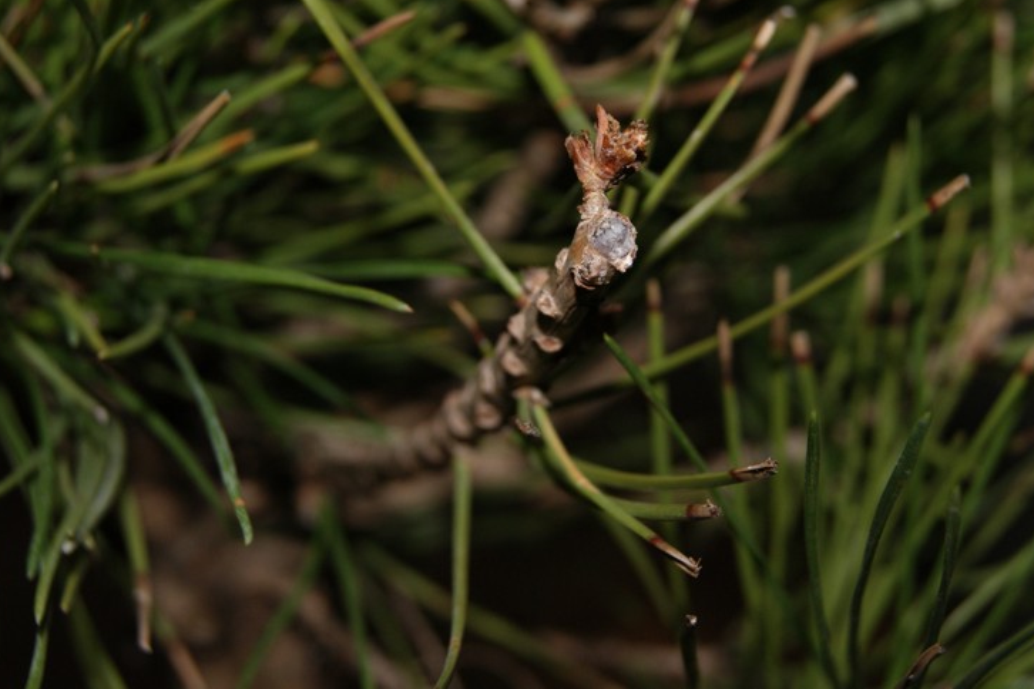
Say whether the dried pine bud at <596, 212> sits closer to the lens than the curved pine needle at <231, 274> does.
yes

In three-dimensional space, how far apart are point <418, 500> and the curved pine needle at <231, 274>?
7.7 centimeters

Farther one, point <116, 212> or point <467, 145>?
point <467, 145>

What's the depth to point <418, 500>?
23.5 centimeters

From where this photo was taken, how far away is point <973, 140>?
22.4 centimeters

I'm wondering how far the dried pine bud at <596, 212> is from point <973, 140>.
9.7 centimeters

Taking depth into account, what's the distance between point <116, 212> and point <467, 145>?
5.2 centimeters

